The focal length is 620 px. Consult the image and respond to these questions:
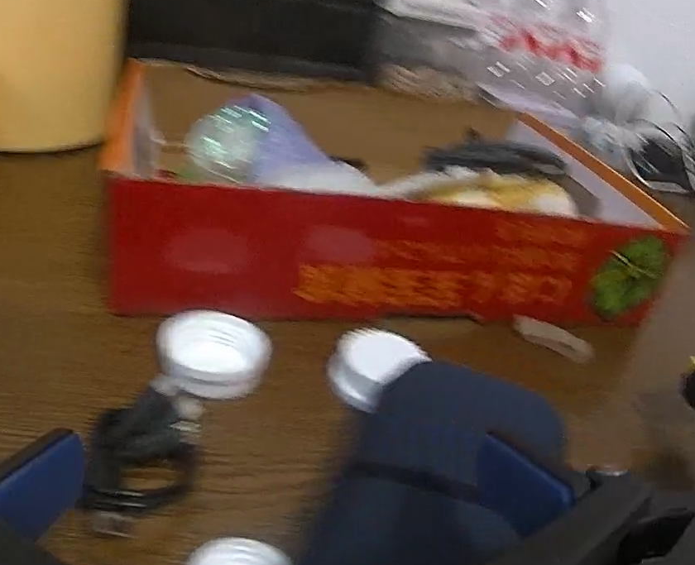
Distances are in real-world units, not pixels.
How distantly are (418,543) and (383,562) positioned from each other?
1.2 centimetres

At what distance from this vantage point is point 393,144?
50.6 centimetres

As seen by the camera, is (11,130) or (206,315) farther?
(11,130)

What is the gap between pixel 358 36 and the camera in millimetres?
562

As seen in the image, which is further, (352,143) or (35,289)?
(352,143)

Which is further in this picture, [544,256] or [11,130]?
[11,130]

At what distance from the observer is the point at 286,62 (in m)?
0.565

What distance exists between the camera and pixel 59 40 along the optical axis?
0.384 metres

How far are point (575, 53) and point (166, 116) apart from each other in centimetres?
50.2

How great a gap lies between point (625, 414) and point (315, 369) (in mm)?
162

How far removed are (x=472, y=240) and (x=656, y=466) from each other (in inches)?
5.67

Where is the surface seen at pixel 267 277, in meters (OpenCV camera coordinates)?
(-0.036, -0.002, 0.279)

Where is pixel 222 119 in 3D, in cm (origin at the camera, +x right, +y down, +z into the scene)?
(-7.7, -10.3, 37.4)

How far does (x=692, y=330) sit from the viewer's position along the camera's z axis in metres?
0.392

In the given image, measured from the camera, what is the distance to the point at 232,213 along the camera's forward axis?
0.835 ft

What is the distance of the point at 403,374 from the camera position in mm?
225

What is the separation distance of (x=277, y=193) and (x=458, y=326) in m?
0.129

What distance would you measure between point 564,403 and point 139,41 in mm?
481

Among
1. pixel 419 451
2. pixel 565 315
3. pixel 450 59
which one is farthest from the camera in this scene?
pixel 450 59

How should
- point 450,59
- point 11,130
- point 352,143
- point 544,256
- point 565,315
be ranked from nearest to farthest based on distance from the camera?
point 544,256, point 565,315, point 11,130, point 352,143, point 450,59

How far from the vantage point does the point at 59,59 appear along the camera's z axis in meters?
0.390

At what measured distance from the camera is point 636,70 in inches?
27.72

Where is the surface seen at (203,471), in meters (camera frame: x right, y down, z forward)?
(-0.051, 0.068, 0.210)
